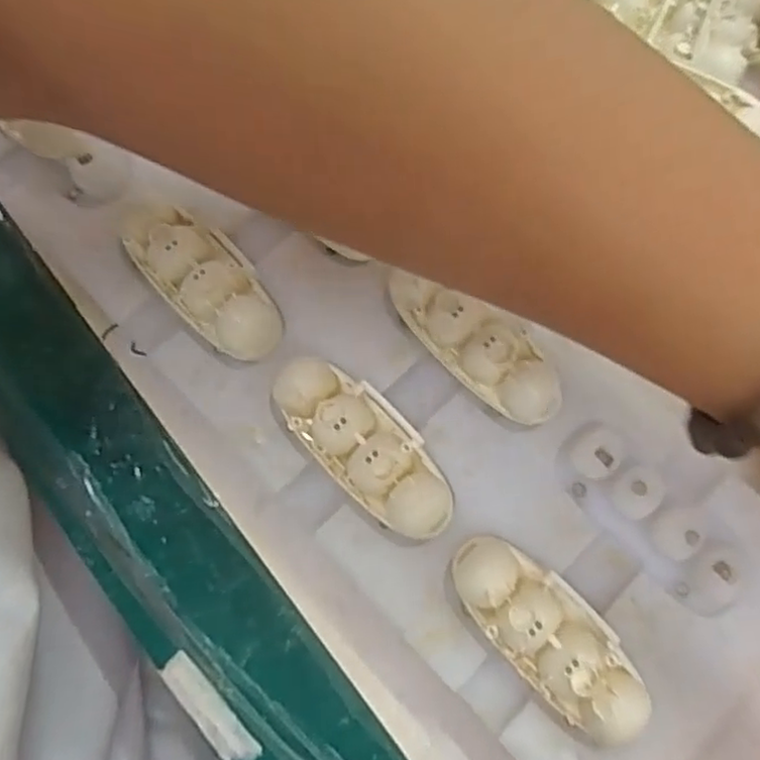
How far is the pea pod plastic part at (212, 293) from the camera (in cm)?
20.2
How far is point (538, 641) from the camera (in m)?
0.171
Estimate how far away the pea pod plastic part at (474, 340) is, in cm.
19.8
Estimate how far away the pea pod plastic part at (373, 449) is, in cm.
19.0
